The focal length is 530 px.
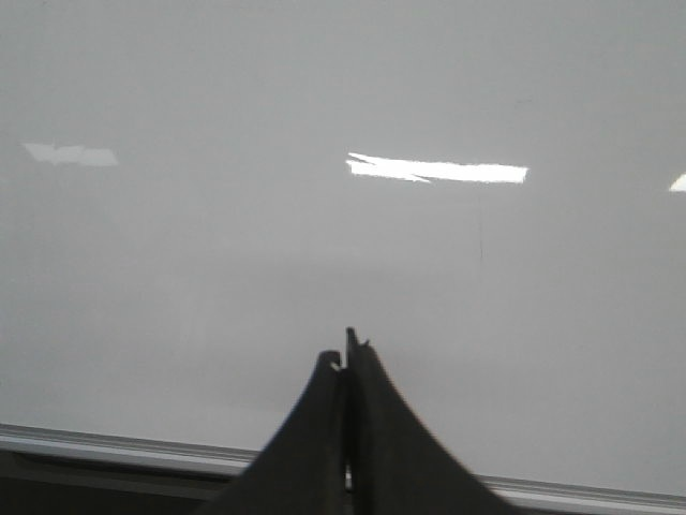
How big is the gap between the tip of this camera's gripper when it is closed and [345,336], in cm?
24.1

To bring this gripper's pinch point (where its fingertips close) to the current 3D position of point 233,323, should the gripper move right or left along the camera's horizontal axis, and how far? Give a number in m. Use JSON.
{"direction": "left", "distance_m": 0.076}

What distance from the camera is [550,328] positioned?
34.5 cm

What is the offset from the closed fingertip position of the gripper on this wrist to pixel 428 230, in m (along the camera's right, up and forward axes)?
(0.055, 0.042, 0.228)

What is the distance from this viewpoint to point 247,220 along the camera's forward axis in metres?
0.355

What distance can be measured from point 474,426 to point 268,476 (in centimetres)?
31.6

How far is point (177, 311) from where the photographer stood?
36.4 cm

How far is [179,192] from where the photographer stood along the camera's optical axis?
1.178 feet

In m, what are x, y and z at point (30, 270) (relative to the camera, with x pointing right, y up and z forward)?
(-0.216, -0.018, 0.373)

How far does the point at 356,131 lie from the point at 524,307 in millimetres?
159

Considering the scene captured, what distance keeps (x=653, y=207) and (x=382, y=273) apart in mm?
175

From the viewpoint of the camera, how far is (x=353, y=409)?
89mm

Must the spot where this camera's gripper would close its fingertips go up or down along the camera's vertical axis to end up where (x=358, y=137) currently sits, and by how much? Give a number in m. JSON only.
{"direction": "up", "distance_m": 0.102}

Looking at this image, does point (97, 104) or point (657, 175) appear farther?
point (97, 104)

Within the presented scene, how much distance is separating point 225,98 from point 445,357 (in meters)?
0.226

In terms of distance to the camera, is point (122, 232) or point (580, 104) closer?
point (580, 104)

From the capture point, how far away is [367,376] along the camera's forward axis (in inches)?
3.86

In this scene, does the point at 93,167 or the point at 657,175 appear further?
the point at 93,167

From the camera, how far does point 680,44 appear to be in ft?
1.080

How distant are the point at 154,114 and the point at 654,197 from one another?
1.078 ft

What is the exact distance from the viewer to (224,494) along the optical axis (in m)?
0.066

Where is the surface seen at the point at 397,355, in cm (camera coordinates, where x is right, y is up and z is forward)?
(3.9, -7.4, 35.4)

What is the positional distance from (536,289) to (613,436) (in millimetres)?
110

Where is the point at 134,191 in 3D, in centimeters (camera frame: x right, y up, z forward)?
(-14.0, 3.6, 36.2)

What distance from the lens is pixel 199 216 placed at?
358 mm
